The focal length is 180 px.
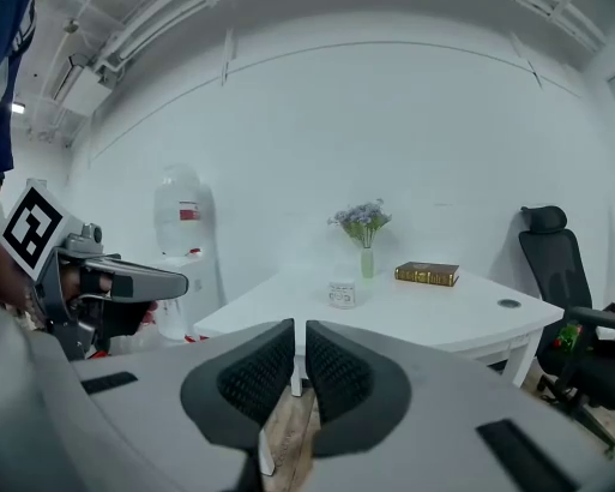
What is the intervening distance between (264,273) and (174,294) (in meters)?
0.871

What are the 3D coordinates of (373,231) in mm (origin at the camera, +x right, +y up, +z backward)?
(282, 62, -750)

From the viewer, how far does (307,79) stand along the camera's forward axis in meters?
0.860

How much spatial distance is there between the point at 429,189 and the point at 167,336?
163.8cm

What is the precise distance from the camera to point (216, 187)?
1.037 meters

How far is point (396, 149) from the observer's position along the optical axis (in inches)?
32.10

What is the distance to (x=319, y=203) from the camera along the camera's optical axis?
0.919 metres

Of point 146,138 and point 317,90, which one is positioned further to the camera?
point 146,138

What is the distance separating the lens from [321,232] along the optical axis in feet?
3.048

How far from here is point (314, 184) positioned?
91.4 centimetres

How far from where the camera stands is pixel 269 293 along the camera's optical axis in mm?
642

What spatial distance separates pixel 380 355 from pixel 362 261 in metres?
0.743

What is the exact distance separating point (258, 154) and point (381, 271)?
0.939 m

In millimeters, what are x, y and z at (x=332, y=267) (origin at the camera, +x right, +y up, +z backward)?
(130, -109, -933)

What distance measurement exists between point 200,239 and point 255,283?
44.3 cm

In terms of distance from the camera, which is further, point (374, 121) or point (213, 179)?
point (213, 179)

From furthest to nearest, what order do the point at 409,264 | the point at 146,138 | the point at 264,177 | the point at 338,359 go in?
the point at 146,138 → the point at 264,177 → the point at 409,264 → the point at 338,359

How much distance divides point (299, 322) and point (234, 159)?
101.6 centimetres

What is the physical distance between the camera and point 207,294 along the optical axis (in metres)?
0.982

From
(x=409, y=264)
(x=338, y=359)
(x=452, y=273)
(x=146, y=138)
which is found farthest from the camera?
(x=146, y=138)

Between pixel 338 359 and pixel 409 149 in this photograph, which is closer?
pixel 338 359

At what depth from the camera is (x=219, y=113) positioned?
3.257 ft

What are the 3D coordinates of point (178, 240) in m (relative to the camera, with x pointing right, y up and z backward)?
(-0.719, 0.020, -0.873)
